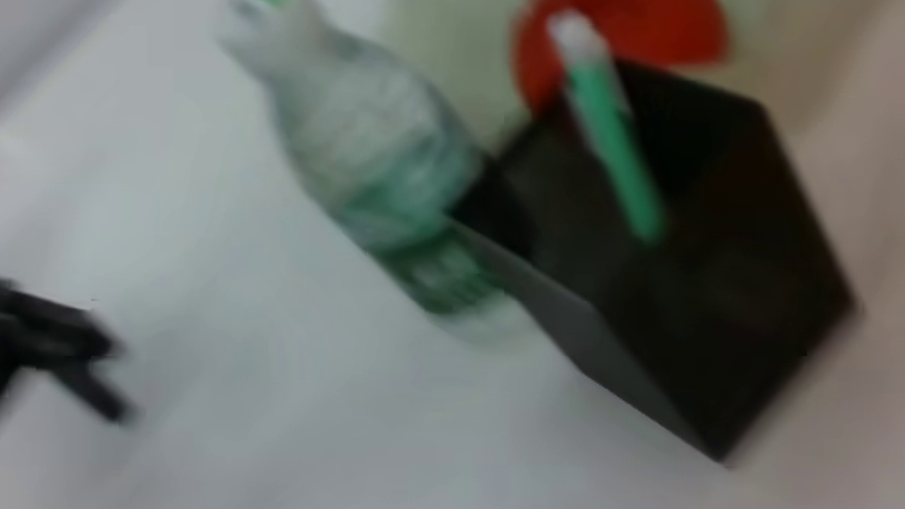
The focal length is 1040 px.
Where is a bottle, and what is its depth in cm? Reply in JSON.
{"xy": [375, 145], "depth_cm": 34.3}
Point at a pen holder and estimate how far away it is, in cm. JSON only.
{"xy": [694, 325], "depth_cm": 29.7}
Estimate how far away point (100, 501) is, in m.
0.499
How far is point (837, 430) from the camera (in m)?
0.330
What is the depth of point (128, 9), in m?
0.855
